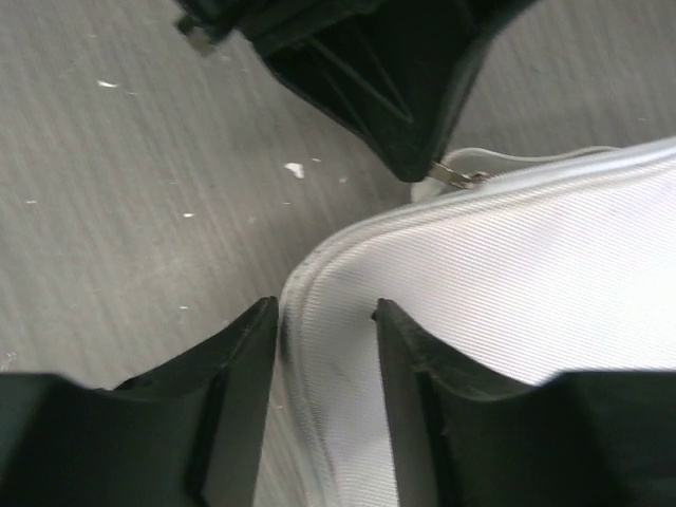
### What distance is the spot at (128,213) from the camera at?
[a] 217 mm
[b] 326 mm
a

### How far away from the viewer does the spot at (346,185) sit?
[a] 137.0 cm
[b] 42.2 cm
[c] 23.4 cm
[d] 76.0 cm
c

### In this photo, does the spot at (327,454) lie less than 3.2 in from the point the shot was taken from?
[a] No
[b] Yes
a

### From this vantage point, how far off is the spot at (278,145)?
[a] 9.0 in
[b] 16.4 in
a

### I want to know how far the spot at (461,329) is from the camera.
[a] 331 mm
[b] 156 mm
b

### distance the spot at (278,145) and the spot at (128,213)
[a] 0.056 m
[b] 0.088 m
b

